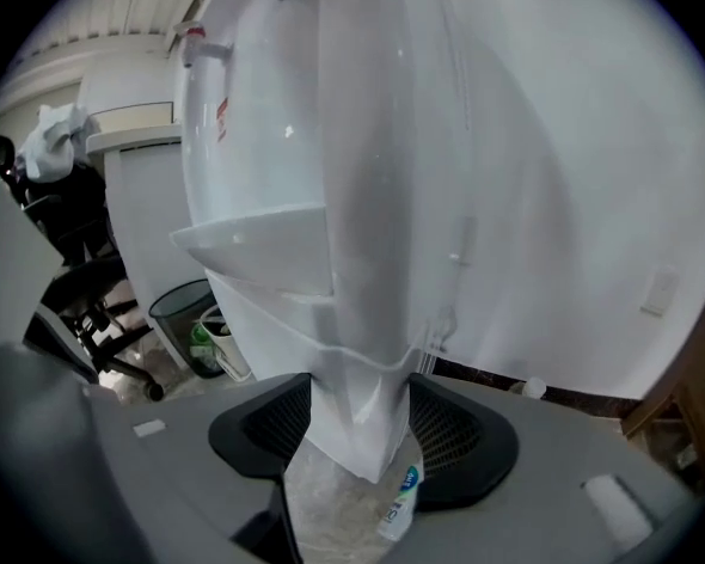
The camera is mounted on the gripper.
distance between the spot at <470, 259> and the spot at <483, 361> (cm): 23.8
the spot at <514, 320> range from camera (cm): 25.8
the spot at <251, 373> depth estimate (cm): 37.7
